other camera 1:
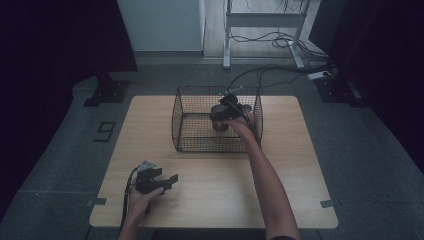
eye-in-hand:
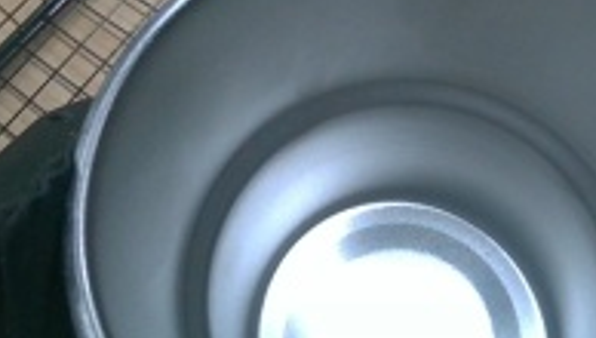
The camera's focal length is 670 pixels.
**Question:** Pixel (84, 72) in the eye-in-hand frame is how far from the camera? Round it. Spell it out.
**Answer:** twenty-four centimetres

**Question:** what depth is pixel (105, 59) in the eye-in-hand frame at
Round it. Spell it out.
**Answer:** twenty-four centimetres

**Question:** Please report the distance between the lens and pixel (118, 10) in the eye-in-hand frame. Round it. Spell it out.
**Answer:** twenty-five centimetres

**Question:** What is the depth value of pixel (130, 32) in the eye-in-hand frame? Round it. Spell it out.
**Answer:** twenty-four centimetres

